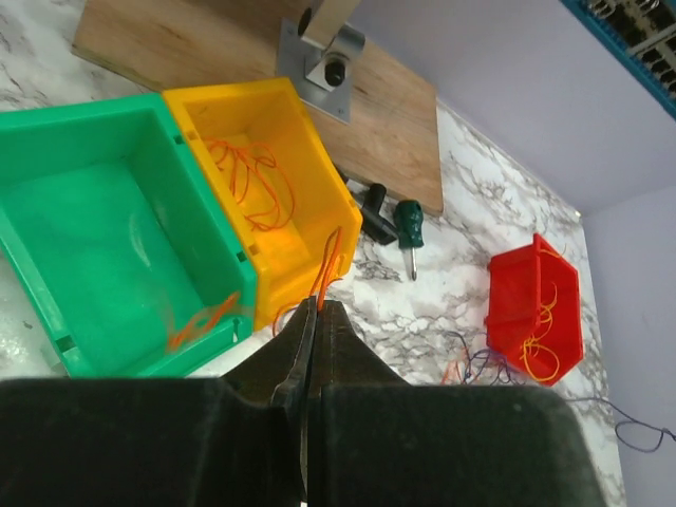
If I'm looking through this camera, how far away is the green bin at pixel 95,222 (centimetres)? 30.0 centimetres from the camera.
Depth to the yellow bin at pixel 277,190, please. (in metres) The camera is 0.407 metres from the yellow bin at pixel 277,190.
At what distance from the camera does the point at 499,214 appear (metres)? The depth is 0.684 metres.
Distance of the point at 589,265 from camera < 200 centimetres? yes
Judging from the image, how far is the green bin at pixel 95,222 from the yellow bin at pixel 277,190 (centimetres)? Roughly 16.3 centimetres in a straight line.
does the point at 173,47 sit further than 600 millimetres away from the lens no
